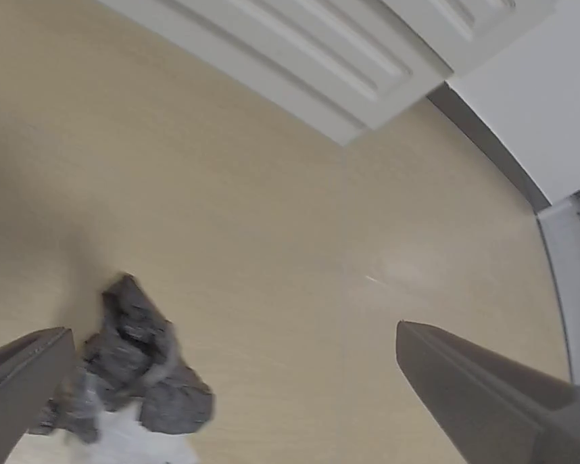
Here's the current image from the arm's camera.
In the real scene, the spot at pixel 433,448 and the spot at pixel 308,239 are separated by 0.471 m, point to point.
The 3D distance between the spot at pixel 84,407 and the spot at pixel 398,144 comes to 0.904 m.
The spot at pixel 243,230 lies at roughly 0.479 m from the camera.
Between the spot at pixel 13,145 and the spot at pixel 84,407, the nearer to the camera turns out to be the spot at pixel 84,407.
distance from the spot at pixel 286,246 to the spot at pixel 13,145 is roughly 0.383 m
